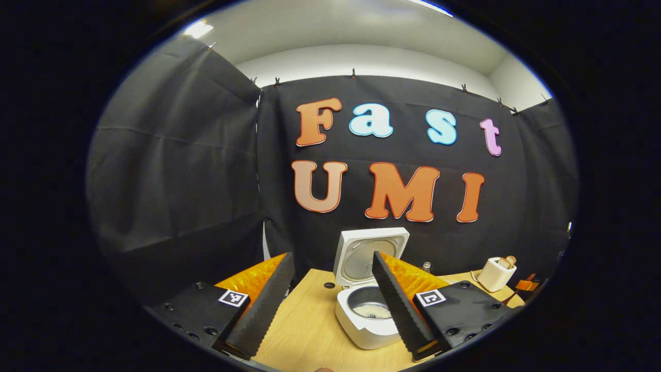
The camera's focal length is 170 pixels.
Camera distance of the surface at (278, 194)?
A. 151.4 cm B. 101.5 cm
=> B
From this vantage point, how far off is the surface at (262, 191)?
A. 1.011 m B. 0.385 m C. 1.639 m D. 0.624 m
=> A
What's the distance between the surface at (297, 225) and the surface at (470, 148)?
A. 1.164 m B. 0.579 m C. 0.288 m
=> A
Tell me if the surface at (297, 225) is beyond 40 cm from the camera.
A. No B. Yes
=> B
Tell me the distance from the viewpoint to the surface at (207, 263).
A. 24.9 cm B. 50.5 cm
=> B
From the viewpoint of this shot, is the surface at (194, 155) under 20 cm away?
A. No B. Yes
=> A
